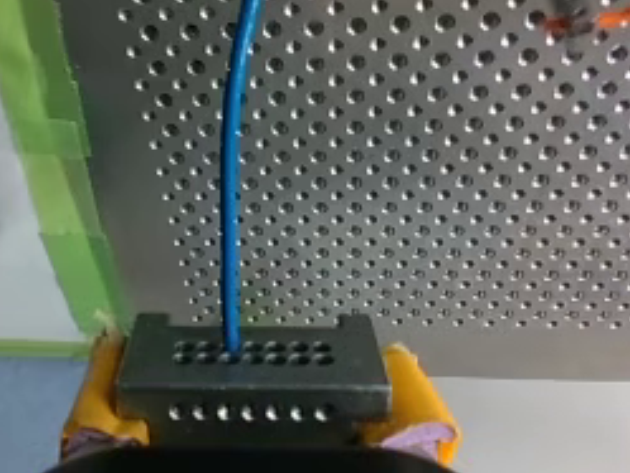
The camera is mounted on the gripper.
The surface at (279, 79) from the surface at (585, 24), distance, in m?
approximately 0.142 m
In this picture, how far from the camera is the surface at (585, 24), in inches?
approximately 14.2 in
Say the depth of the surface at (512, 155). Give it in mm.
approximately 421 mm
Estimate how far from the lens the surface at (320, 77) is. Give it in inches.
approximately 15.1 in
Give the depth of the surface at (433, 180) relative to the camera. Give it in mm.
approximately 434 mm
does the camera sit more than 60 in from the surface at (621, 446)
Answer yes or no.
no
